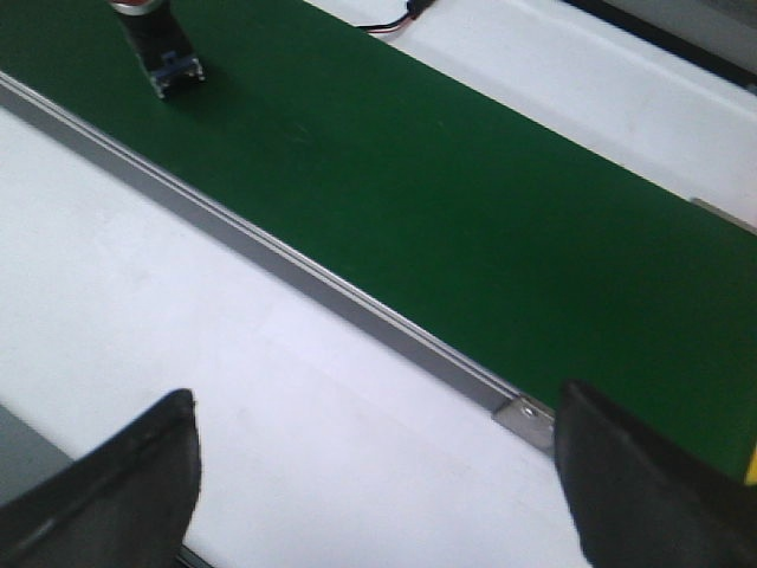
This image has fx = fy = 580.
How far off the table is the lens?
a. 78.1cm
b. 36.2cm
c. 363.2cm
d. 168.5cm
b
